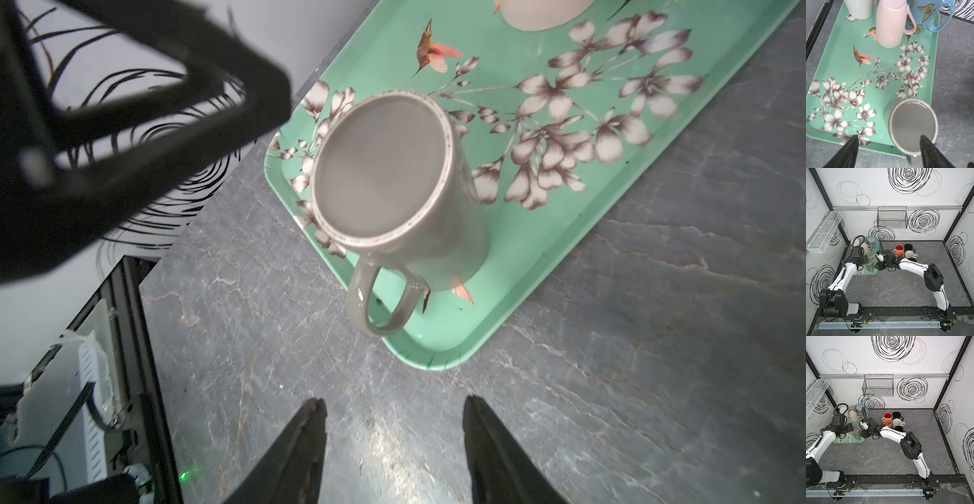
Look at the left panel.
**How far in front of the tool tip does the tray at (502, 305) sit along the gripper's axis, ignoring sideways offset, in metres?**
Approx. 0.093 metres

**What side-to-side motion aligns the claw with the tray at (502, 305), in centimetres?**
7.6 centimetres to the right

